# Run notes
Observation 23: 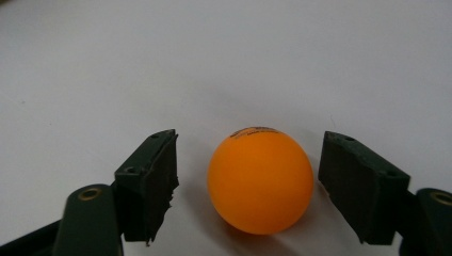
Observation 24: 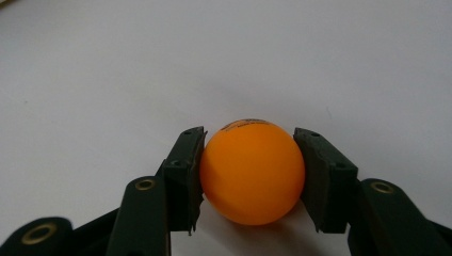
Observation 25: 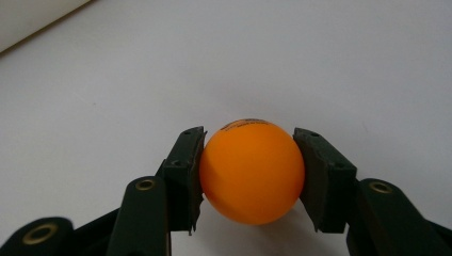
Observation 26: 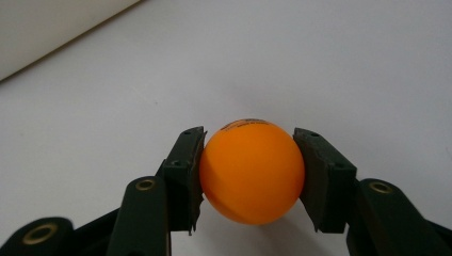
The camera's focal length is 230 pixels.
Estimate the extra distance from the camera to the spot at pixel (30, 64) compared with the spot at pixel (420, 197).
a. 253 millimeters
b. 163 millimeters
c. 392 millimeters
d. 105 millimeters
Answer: d. 105 millimeters
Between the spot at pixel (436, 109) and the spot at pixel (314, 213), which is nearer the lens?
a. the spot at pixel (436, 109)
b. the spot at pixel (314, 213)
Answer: b. the spot at pixel (314, 213)
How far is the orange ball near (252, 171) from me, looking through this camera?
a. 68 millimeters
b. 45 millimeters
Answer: a. 68 millimeters
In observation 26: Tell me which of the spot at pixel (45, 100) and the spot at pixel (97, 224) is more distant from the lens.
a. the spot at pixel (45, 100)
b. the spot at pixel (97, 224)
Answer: a. the spot at pixel (45, 100)
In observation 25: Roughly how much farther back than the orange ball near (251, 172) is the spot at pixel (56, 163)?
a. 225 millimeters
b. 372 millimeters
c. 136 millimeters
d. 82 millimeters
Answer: d. 82 millimeters
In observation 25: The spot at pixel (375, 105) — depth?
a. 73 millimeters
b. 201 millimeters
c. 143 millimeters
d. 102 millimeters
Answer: c. 143 millimeters
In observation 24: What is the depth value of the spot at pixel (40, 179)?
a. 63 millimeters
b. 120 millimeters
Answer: b. 120 millimeters
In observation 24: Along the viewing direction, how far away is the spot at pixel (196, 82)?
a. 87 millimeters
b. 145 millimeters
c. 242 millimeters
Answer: b. 145 millimeters
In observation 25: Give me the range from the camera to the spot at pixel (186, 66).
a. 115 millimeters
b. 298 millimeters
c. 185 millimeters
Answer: c. 185 millimeters
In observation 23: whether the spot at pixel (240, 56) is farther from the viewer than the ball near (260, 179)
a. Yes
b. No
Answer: a. Yes
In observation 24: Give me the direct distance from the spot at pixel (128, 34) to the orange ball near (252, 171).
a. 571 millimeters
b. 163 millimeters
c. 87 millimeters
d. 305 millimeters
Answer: b. 163 millimeters
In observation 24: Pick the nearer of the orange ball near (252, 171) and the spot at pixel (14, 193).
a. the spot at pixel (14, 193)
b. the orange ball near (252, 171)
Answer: b. the orange ball near (252, 171)
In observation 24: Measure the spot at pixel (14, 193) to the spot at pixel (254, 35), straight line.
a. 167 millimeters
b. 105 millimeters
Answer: a. 167 millimeters
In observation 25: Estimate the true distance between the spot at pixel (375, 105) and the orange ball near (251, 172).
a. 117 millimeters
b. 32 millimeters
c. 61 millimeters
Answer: a. 117 millimeters
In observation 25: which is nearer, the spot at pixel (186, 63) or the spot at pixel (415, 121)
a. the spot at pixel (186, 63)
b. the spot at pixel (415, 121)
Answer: b. the spot at pixel (415, 121)
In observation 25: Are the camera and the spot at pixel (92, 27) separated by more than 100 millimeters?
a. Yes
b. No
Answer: a. Yes
